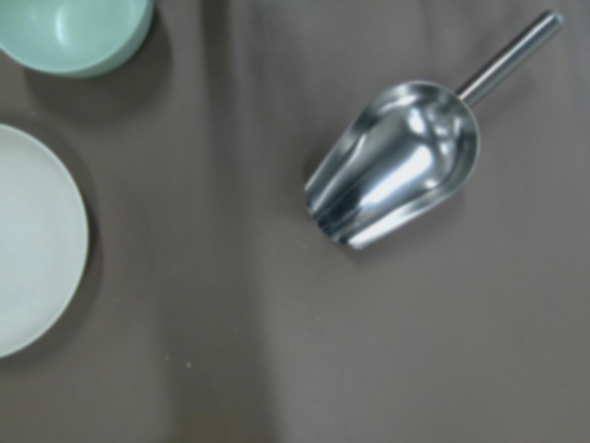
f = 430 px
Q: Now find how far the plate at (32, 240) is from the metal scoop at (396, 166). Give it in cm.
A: Around 32.2 centimeters.
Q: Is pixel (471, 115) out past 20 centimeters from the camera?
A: Yes.
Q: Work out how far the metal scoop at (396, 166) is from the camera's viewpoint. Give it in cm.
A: Around 34.9 centimeters.
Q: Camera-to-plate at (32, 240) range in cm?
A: Around 37.5 centimeters.
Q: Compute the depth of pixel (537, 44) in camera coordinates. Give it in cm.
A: Around 32.5 centimeters.
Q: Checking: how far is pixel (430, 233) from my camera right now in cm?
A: Around 36.9 centimeters.
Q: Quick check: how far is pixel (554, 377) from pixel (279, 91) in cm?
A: Around 34.1 centimeters.
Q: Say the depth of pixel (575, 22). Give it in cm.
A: Around 37.5 centimeters.
